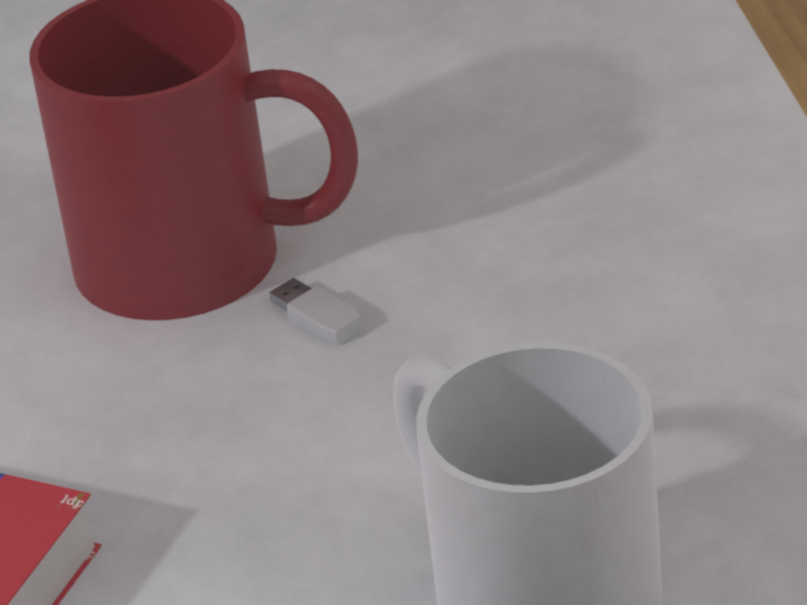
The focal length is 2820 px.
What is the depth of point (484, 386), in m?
0.86
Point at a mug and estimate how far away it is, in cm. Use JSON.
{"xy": [171, 153], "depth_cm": 97.9}
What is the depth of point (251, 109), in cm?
100.3
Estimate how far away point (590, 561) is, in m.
0.83
